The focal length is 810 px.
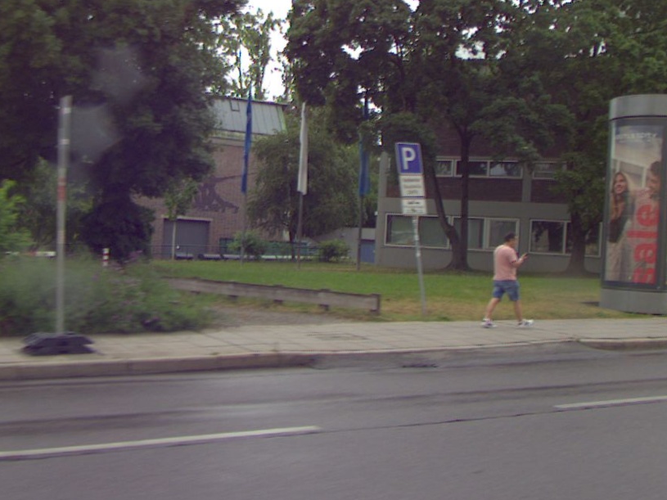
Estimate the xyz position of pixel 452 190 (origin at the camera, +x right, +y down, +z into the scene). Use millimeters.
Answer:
(5989, -2975, 43692)

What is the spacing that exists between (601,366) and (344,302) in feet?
18.8

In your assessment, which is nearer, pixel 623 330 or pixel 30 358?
pixel 30 358

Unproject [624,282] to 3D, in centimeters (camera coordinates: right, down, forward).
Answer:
(644, 72, 1985)

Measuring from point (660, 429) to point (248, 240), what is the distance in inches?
1508

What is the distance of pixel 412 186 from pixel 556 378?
6.85m

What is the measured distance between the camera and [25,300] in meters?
10.8

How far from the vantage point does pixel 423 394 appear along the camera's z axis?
877cm

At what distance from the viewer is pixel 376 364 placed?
1100 cm

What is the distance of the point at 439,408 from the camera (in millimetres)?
8038

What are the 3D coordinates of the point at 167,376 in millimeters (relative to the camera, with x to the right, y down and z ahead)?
(-2052, 1494, 9740)

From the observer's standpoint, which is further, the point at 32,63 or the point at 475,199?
the point at 475,199

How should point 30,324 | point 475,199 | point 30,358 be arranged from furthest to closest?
point 475,199
point 30,324
point 30,358

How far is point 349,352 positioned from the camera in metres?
11.2

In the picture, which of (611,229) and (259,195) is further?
(259,195)

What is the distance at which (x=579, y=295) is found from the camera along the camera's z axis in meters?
20.3

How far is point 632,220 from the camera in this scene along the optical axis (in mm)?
19849

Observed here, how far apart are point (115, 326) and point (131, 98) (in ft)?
33.3

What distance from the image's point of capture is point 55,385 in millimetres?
8722

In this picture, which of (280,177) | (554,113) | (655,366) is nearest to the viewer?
(655,366)

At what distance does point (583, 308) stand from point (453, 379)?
30.4ft

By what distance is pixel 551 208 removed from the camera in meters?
43.0

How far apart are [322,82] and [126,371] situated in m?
25.8
